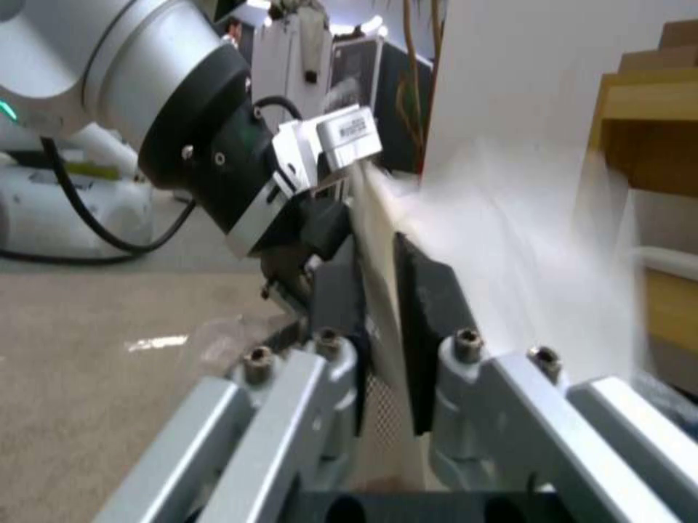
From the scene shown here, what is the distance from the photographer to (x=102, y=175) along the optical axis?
1483 mm

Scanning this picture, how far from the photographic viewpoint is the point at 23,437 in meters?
0.636

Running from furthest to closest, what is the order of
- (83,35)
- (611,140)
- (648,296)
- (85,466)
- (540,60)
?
(540,60) > (611,140) > (648,296) > (85,466) > (83,35)

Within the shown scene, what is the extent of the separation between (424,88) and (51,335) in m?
2.620

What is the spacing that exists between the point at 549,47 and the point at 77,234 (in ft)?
6.988

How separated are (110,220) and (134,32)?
1.527 m

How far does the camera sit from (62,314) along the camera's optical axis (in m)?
1.059

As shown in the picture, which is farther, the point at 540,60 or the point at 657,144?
the point at 540,60

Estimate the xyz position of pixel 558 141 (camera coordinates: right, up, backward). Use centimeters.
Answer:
(95.8, 41.5, -161.6)

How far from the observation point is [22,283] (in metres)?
1.203

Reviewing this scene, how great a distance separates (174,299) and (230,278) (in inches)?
12.99

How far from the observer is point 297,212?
7.43 inches

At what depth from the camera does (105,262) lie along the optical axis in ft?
4.954

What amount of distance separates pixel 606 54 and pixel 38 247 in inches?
92.84

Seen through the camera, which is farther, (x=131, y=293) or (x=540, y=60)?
(x=540, y=60)

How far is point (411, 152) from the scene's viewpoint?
9.351ft

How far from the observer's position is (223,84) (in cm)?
17.2

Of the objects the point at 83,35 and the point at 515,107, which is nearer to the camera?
the point at 83,35

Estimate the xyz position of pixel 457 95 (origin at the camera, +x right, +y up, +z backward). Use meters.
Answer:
(0.629, 0.726, -2.055)

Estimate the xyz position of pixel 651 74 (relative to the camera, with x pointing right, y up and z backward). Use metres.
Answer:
(0.829, 0.387, -0.972)

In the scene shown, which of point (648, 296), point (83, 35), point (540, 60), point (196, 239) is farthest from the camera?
point (196, 239)

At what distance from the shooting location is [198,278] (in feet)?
5.035

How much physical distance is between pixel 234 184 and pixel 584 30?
6.178 ft
